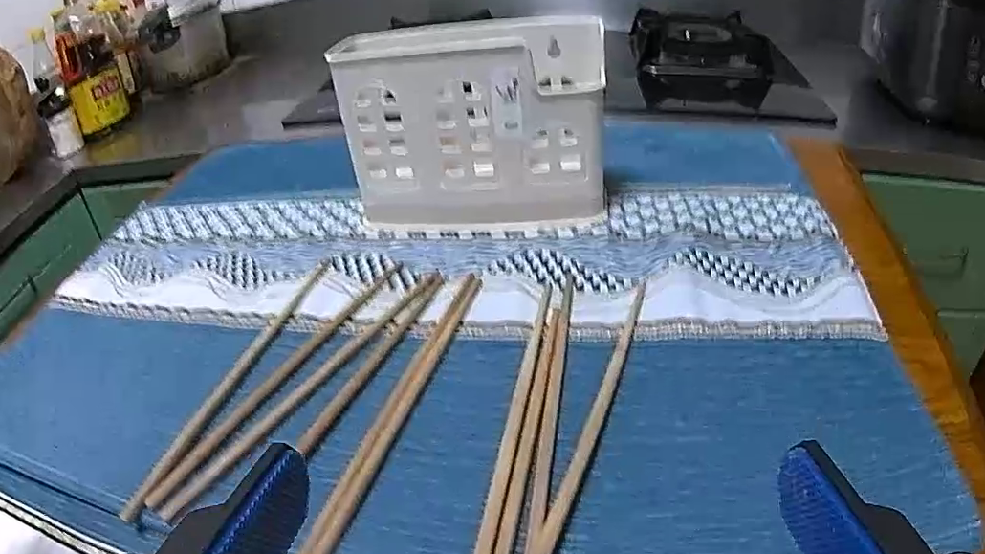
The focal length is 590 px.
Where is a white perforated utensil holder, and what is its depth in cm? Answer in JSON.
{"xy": [470, 130], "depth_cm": 39.7}
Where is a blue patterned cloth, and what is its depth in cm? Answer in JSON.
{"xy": [694, 398], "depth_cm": 29.8}
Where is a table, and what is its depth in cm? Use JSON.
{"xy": [890, 283], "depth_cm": 37.3}
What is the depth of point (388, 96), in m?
0.39
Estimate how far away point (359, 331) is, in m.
0.36
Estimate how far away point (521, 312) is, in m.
0.36
